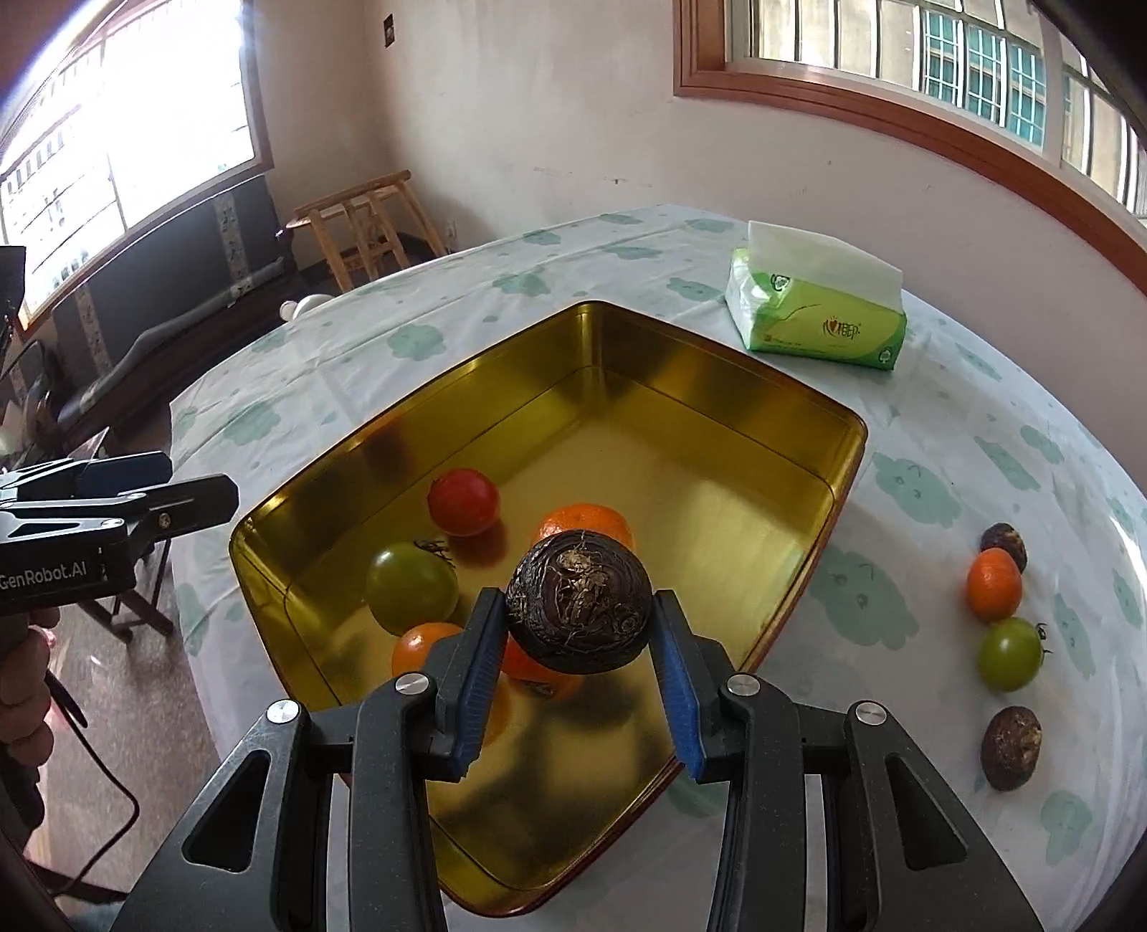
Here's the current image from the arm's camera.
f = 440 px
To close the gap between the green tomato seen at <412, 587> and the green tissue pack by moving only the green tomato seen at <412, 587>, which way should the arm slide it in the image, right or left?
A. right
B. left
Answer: A. right
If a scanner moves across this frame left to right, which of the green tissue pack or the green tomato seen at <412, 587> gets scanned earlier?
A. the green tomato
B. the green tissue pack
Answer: A. the green tomato
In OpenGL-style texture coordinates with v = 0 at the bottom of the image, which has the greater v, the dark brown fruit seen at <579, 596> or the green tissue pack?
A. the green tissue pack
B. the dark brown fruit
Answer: A. the green tissue pack
